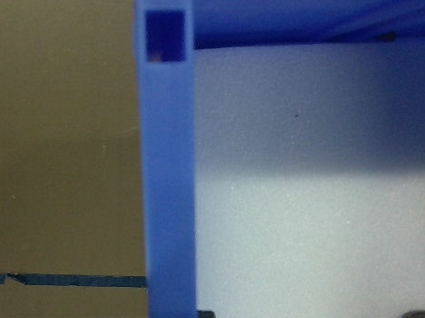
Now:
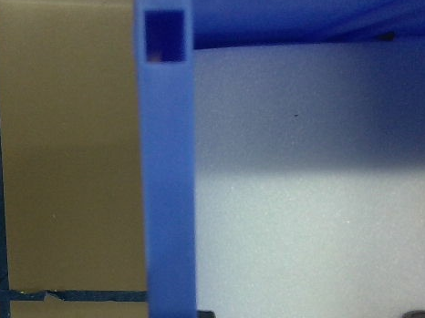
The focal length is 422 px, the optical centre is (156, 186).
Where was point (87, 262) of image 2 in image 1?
[48, 245]
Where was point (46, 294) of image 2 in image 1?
[7, 278]
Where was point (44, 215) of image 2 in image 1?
[3, 195]
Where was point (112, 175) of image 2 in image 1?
[74, 155]
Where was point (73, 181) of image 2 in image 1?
[33, 161]
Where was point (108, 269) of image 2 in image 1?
[70, 252]
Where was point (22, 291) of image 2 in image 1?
out of view
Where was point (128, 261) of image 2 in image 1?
[90, 245]
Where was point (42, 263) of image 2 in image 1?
[2, 245]
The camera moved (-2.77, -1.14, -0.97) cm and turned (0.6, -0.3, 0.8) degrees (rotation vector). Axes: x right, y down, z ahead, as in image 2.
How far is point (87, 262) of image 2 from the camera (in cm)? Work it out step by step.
Same point in image 1: (48, 245)
Lens distortion: small
With the camera's turn undone = (48, 245) rotated by (-0.6, 0.3, -0.8) degrees = (51, 251)
Shift in x = 51 − 87 = -36 px
Pixels from centre = 51 − 156 = -105 px
Depth = (focal length × move right − pixels from centre × move ahead) ÷ shift = (422 × (-2.77) − (-105) × (-0.97)) ÷ (-36) = (-1168.94 − 101.85) ÷ (-36) = -1270.79 ÷ (-36) = 35.3 cm
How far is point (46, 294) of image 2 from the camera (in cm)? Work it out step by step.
Same point in image 1: (7, 278)
Lens distortion: small
With the camera's turn undone = (7, 278) rotated by (-0.6, 0.3, -0.8) degrees = (10, 285)
Shift in x = 10 − 46 = -36 px
Pixels from centre = 10 − 156 = -146 px
Depth = (focal length × move right − pixels from centre × move ahead) ÷ shift = (422 × (-2.77) − (-146) × (-0.97)) ÷ (-36) = (-1168.94 − 141.62) ÷ (-36) = -1310.56 ÷ (-36) = 36.4 cm
